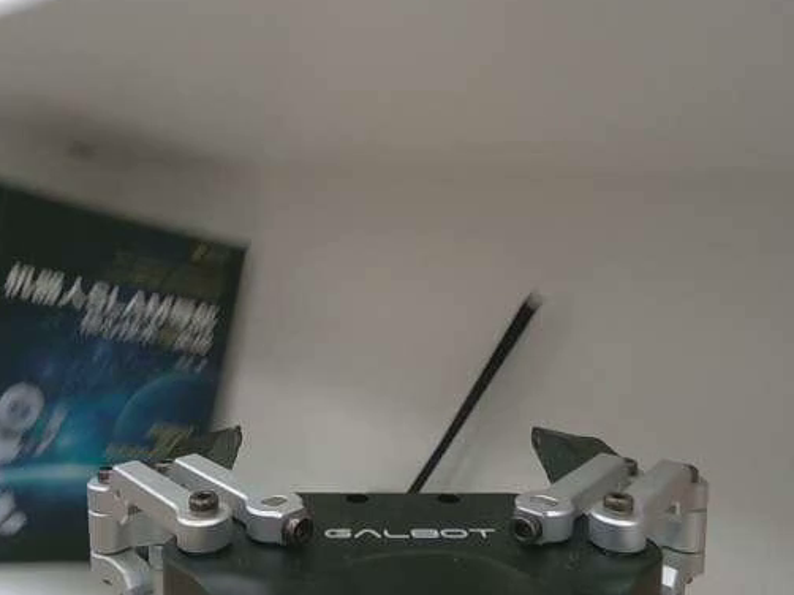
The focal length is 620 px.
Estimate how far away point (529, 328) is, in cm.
35.0
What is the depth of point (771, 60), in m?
0.17
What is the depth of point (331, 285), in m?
0.44
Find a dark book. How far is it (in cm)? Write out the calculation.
Position in the image: (67, 390)
Edges: (25, 563), (117, 217)
Span in pixels = √((117 − 25)² + (563 − 217)²) = 358 px
Real span ≈ 24.9 cm
Depth = focal length × real span ÷ span in pixels = 620 × 24.9 ÷ 358 = 43.1 cm
